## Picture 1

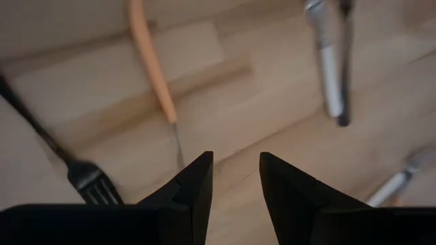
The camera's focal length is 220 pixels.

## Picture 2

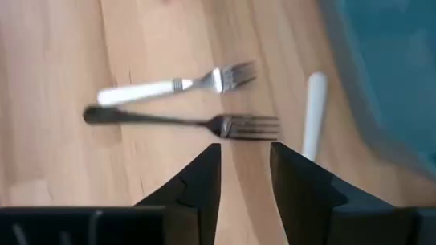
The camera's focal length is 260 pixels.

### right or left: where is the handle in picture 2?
left

